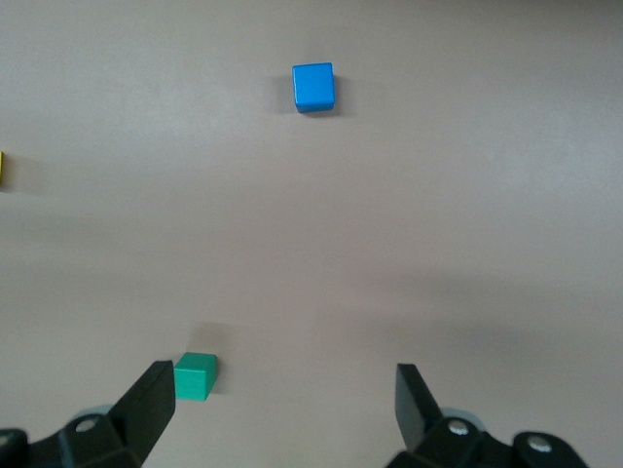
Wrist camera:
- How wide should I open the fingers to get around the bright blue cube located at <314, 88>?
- 4.9 cm
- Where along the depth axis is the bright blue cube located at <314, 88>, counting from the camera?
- 47.3 cm
